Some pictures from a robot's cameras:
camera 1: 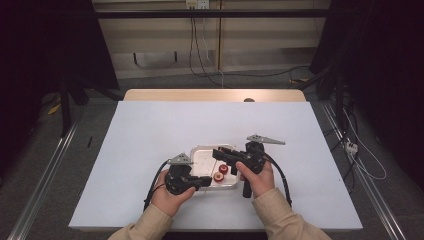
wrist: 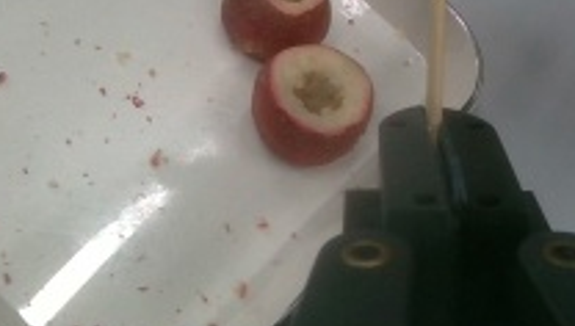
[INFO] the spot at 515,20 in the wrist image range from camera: 22.2 centimetres
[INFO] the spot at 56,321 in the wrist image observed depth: 13.0 centimetres
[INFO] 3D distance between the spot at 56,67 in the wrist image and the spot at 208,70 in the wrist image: 3.7 centimetres
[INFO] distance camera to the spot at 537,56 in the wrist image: 21.6 centimetres
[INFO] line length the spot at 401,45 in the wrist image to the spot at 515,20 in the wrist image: 6.1 centimetres
